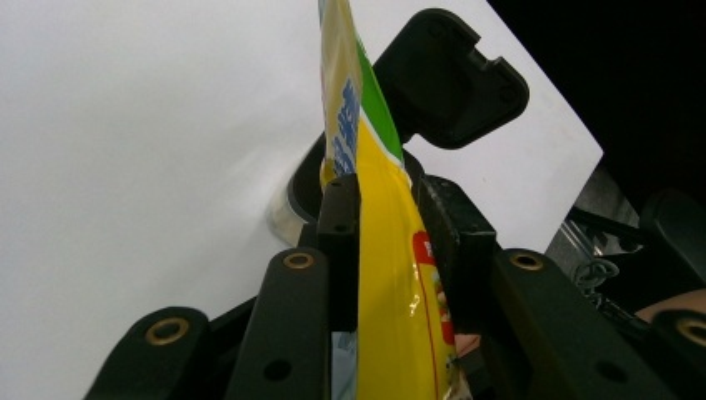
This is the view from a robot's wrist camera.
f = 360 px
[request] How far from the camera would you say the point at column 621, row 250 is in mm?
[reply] 1442
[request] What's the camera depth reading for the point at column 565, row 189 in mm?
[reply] 413
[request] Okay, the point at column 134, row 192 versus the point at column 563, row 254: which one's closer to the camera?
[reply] point at column 134, row 192
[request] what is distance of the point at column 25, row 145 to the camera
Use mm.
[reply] 219
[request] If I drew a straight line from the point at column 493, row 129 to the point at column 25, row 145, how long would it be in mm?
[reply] 278
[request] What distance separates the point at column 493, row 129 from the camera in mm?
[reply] 196
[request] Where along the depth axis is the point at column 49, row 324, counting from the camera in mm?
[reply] 203
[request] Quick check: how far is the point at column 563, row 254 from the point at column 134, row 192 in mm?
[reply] 1436
